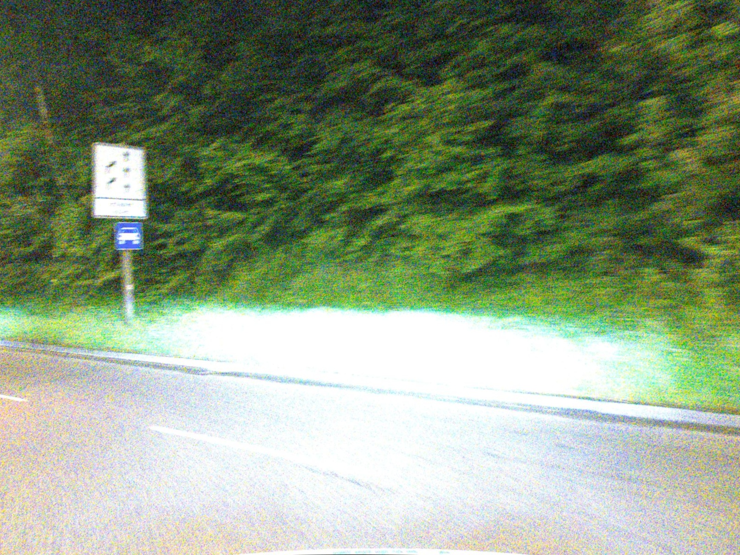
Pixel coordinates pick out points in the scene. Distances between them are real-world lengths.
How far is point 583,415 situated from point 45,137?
59.5 feet

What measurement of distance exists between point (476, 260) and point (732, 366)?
5.63 meters

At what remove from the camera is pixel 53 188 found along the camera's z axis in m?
22.5

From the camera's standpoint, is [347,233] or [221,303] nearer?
[347,233]

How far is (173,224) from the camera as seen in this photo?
18.8m

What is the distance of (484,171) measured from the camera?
1263 centimetres

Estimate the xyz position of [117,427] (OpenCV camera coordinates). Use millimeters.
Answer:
(-2728, 1539, 8015)

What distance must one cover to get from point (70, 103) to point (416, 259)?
16196mm

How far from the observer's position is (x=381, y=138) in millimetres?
14428

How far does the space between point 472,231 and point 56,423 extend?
7.23m

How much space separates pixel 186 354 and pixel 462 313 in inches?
201

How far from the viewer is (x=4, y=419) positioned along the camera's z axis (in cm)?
853

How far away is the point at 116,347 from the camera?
15.4 meters

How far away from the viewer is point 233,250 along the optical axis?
1765 cm

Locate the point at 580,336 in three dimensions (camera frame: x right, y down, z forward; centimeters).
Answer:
(305, 82, 1088)

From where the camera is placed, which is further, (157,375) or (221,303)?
(221,303)

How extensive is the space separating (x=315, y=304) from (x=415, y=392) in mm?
5559

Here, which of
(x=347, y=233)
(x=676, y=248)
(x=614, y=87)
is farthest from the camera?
(x=347, y=233)

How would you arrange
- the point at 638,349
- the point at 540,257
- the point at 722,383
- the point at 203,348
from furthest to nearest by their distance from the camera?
the point at 203,348, the point at 540,257, the point at 638,349, the point at 722,383

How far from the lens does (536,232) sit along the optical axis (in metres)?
12.3

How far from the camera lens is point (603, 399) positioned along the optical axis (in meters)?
8.44

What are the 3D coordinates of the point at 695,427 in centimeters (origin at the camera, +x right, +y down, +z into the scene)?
(331, 145, 770)

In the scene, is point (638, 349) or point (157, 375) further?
point (157, 375)
